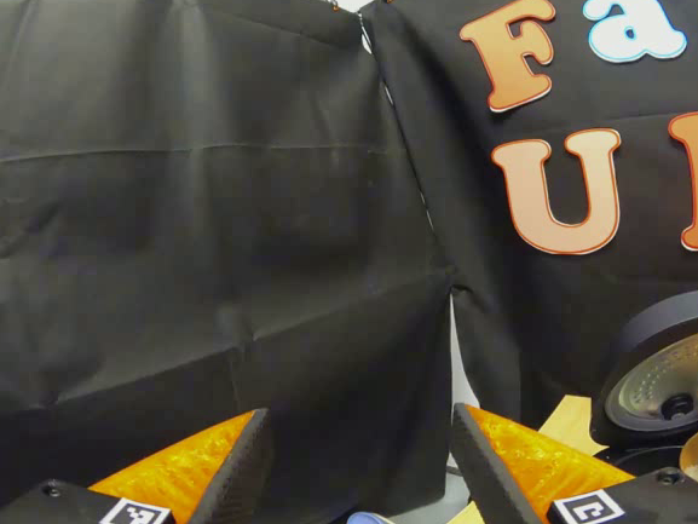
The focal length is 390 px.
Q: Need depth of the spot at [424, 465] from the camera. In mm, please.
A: About 1106 mm from the camera.
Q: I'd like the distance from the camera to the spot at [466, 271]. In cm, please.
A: I'd say 108.0 cm.
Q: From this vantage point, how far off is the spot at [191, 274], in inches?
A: I'd estimate 22.1 in.
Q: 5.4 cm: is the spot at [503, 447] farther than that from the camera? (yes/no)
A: Yes
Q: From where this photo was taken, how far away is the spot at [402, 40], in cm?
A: Maybe 102.5 cm.
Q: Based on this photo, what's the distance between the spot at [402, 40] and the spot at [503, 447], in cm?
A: I get 126.1 cm.
